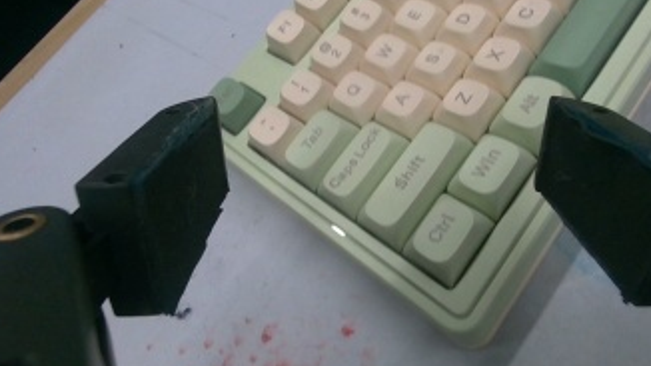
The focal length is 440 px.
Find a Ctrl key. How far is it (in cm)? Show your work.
Pixel: (446, 233)
Edge pixels: (425, 271), (468, 208)
Apparent size = sqrt((468 - 425)**2 + (271 - 208)**2) = 76 px
Actual size ~ 2.1 cm
Depth = focal length * actual size / apparent size = 440 * 2.1 / 76 = 12.2 cm
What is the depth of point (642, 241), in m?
0.074
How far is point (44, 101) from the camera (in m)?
0.311
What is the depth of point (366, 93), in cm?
15.5
